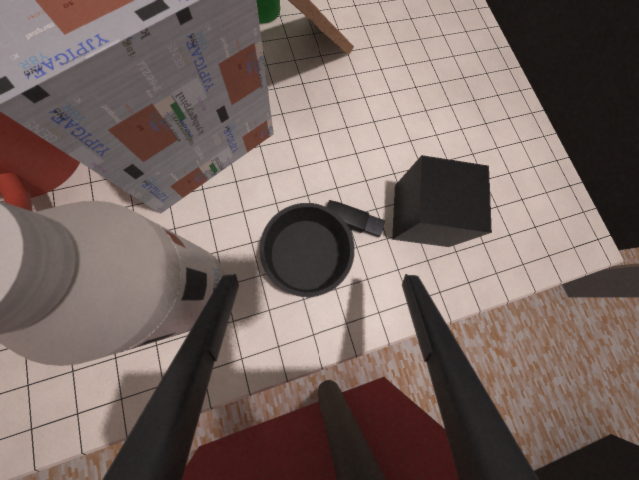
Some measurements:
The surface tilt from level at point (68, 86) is 90°.
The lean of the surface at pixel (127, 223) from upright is 31°.
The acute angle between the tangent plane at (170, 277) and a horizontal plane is 89°.
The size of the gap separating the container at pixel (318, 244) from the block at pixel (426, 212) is 3 centimeters.
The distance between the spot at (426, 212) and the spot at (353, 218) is 5 centimeters.
